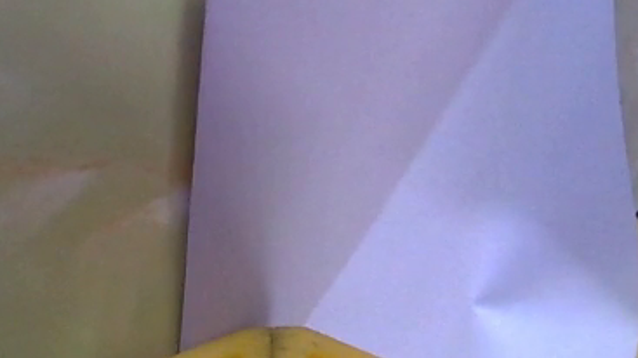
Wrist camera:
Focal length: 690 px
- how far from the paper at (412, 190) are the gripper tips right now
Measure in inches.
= 1.2
